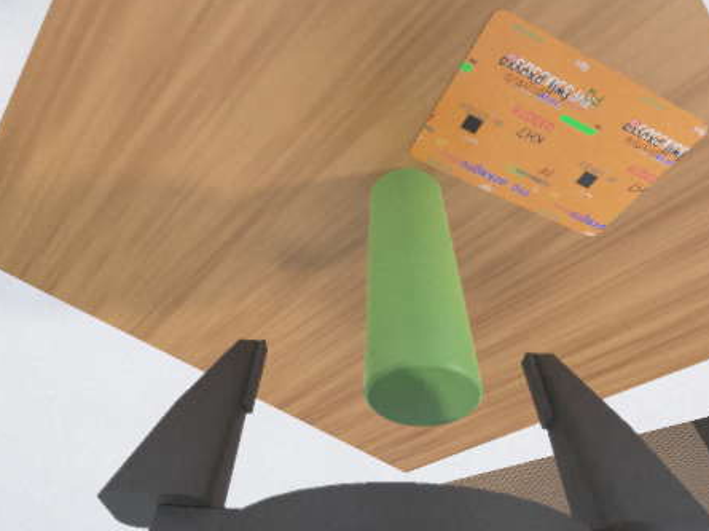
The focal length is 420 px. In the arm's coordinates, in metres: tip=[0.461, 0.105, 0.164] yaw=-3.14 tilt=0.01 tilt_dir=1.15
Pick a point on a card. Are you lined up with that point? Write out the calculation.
Card: pixel (552, 128)
Spot straight below the gripper: (389, 217)
Gap right in the picture ≈ 0.052 m
Gap up in the picture ≈ 0.042 m
Picture right, in the arm's axes = (cos(yaw), sin(yaw)) = (cos(-3.14), sin(-3.14)) = (-1.000, -0.002)
Picture up, in the arm's axes = (-sin(yaw), cos(yaw)) = (0.002, -1.000)
Move = gap right × picture right + gap up × picture up = 0.052 × (-1.000, -0.002) + 0.042 × (0.002, -1.000) = (-0.052, -0.042) m
Goal = tip + move = (0.461, 0.105) + (-0.052, -0.042) = (0.409, 0.063) m
Length of the move = √((-0.052)² + (-0.042)²) = 0.067 m
Lined up (within 0.02 m)? 0.067 ≥ 0.02, so no
